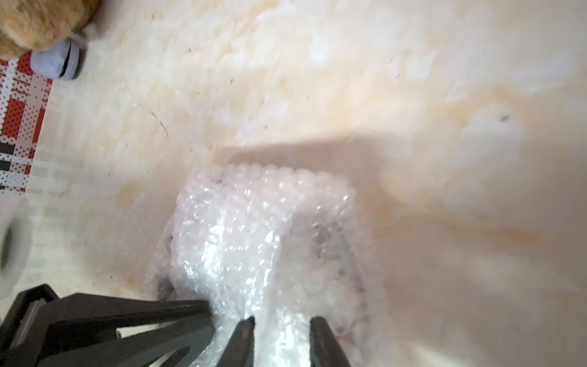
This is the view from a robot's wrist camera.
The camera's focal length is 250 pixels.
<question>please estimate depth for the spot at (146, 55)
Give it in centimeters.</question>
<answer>29.8cm</answer>
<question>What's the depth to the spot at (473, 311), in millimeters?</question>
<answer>115mm</answer>
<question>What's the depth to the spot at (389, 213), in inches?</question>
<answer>5.4in</answer>
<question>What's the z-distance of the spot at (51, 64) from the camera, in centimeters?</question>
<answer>37.6cm</answer>
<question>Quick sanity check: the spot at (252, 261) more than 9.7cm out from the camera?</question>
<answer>yes</answer>
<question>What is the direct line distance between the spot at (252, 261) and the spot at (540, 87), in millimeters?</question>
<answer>147mm</answer>
